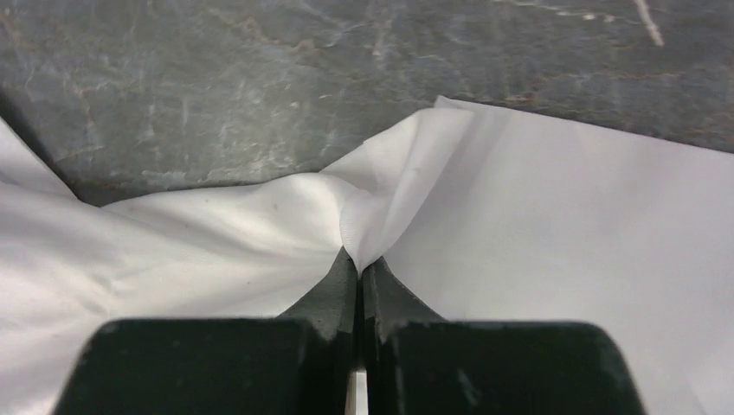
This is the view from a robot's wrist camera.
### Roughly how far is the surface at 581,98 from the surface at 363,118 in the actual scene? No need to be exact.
approximately 84 mm

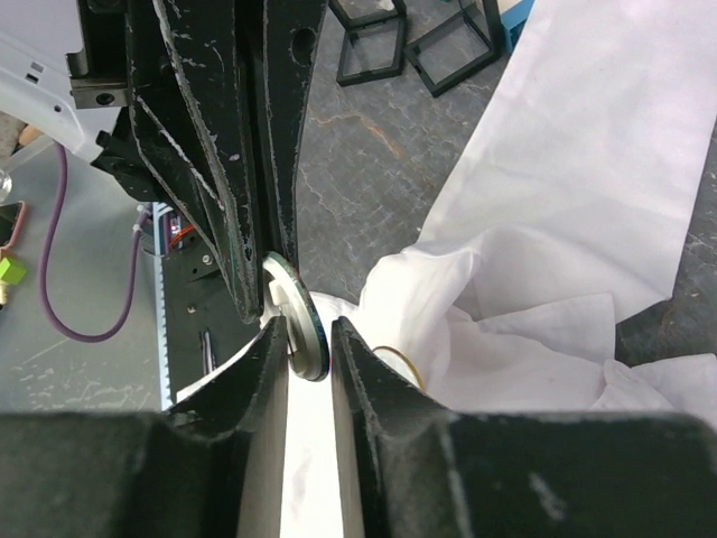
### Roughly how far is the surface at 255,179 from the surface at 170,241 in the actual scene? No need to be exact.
approximately 433 mm

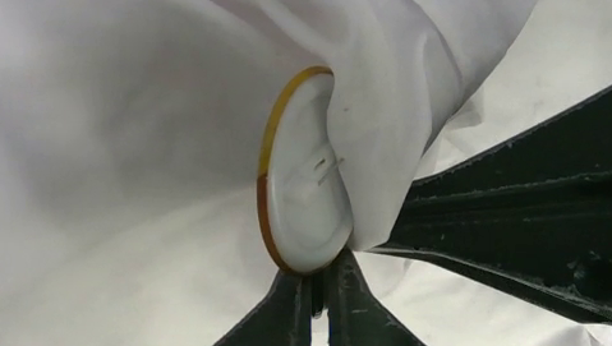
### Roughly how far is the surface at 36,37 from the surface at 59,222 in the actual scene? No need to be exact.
approximately 55 mm

